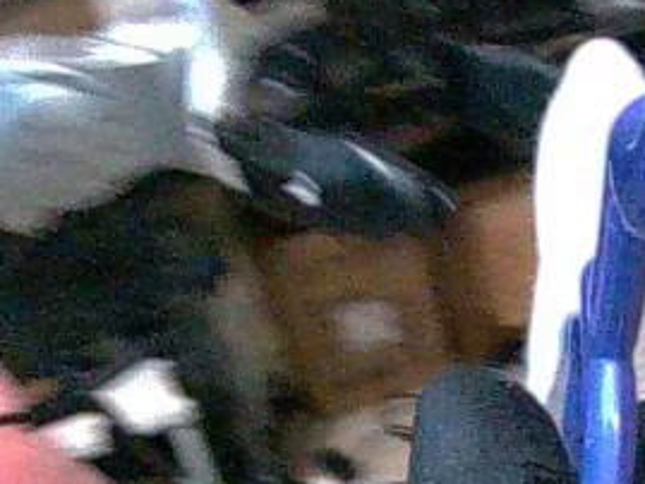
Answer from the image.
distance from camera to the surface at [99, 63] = 36.4 cm
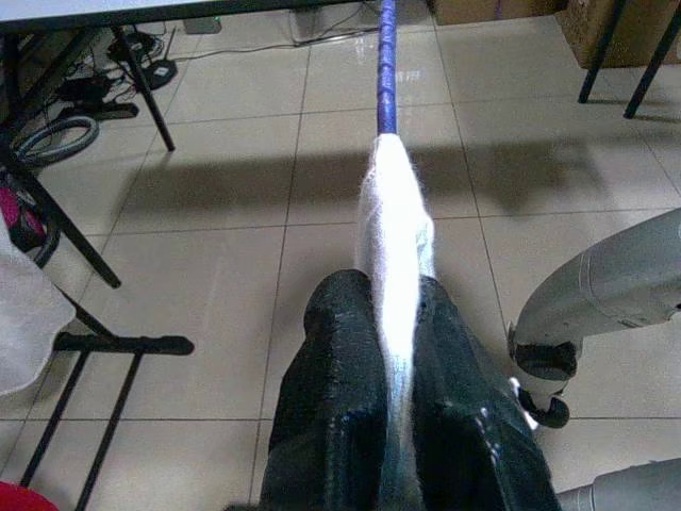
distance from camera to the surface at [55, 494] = 86.9 cm
